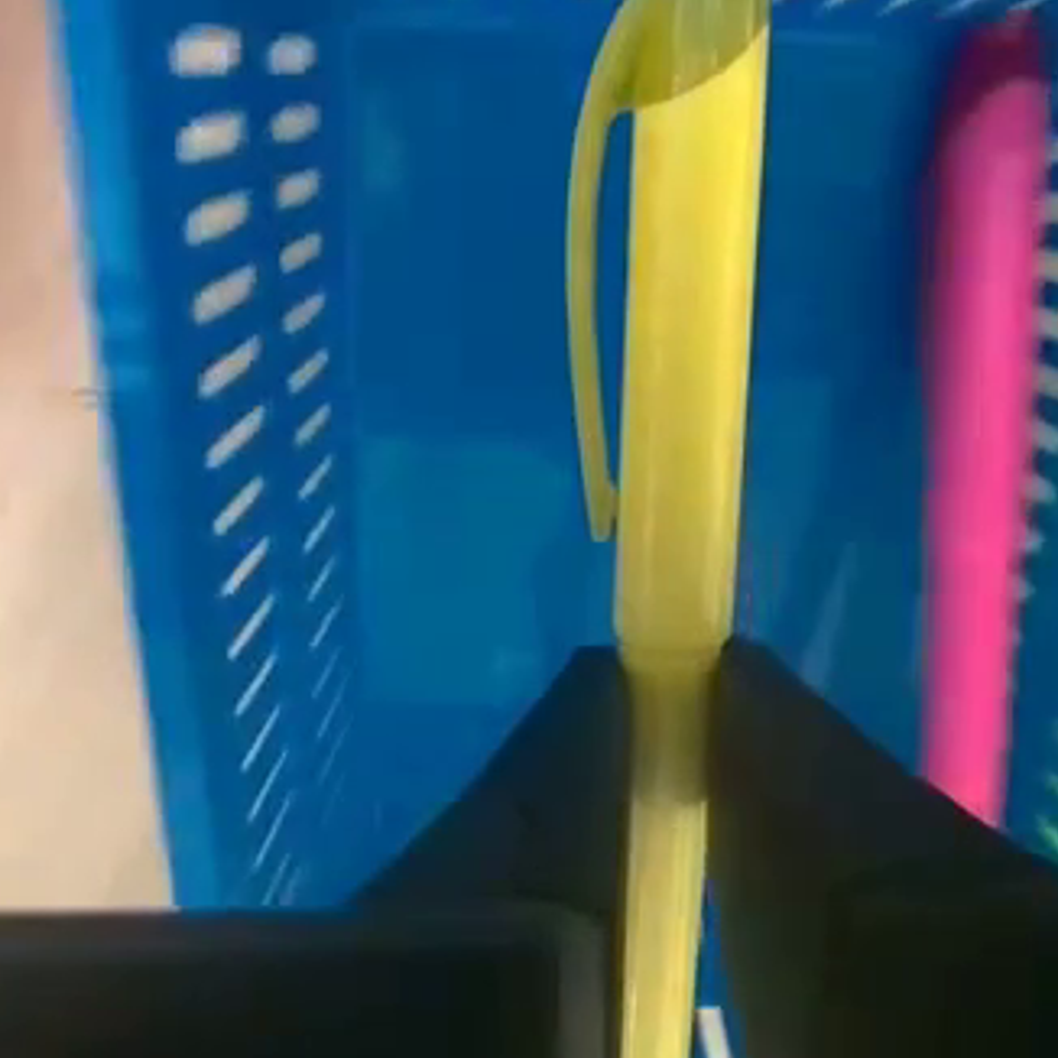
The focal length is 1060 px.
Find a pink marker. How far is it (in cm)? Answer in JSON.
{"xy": [981, 407], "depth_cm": 12.6}
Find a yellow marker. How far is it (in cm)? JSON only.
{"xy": [686, 309], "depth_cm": 9.0}
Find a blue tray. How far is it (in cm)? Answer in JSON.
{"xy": [404, 342], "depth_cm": 14.0}
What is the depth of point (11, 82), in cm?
12.5
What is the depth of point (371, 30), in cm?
12.3
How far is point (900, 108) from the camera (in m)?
0.13
